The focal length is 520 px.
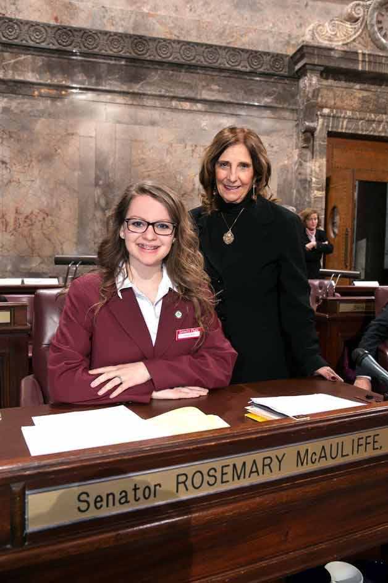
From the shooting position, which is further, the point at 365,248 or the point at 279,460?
the point at 365,248

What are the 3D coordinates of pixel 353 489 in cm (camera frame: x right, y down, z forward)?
(42, 51, 135)

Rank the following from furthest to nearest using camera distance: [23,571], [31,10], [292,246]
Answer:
1. [31,10]
2. [292,246]
3. [23,571]

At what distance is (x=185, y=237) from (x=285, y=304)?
0.54 meters

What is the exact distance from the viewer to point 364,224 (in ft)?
28.8

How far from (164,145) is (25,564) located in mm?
6903

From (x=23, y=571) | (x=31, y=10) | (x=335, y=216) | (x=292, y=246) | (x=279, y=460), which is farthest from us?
(x=335, y=216)

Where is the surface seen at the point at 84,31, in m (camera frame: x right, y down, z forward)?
(-1.45, -3.45, 6.87)

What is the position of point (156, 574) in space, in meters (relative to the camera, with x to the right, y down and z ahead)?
(-0.08, 0.59, 1.09)

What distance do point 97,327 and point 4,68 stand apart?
6.10 metres

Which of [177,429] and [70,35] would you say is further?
[70,35]

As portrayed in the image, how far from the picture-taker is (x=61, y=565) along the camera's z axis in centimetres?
99

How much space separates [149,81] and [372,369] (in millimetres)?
6143

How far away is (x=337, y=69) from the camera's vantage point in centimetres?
752

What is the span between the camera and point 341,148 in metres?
8.13

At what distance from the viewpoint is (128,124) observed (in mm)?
7176

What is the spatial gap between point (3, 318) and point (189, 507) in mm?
2635

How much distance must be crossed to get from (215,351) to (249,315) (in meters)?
0.35

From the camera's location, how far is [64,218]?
277 inches

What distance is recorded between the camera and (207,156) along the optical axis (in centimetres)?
215

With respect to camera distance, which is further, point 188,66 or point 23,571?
point 188,66

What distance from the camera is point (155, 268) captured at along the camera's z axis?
1.91m

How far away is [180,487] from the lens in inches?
43.6
